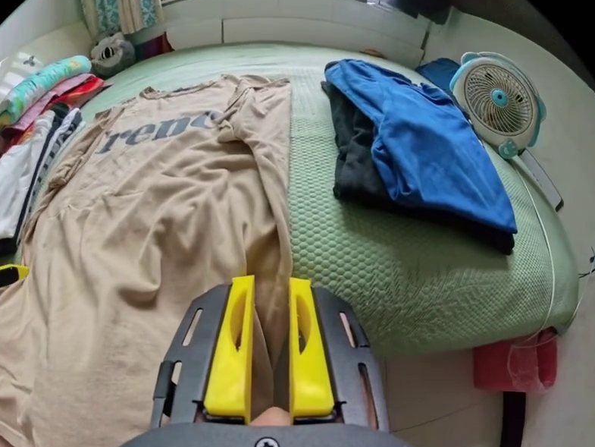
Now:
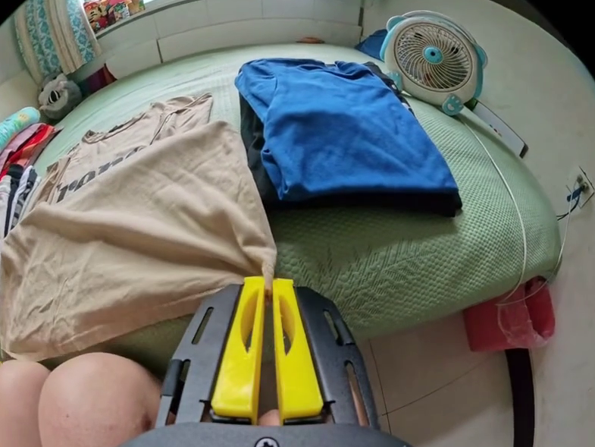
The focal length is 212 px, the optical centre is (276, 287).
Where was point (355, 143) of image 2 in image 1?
[452, 167]
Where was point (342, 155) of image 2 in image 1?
[443, 174]
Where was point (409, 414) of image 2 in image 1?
[408, 438]
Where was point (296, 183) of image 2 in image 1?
[417, 188]
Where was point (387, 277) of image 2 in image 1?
[456, 298]
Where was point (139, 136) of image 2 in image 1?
[209, 102]
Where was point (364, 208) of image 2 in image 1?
[447, 229]
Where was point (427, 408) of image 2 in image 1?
[425, 435]
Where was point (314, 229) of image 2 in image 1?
[407, 237]
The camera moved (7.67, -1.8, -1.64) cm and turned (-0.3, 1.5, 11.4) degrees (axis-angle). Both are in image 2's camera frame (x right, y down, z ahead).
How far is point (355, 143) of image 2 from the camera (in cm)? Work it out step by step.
Same point in image 1: (452, 167)
Lens distortion: too large to triangulate
Depth ~ 18.1 cm
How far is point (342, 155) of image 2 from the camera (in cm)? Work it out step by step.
Same point in image 1: (443, 174)
Lens distortion: too large to triangulate
Depth ~ 17.8 cm
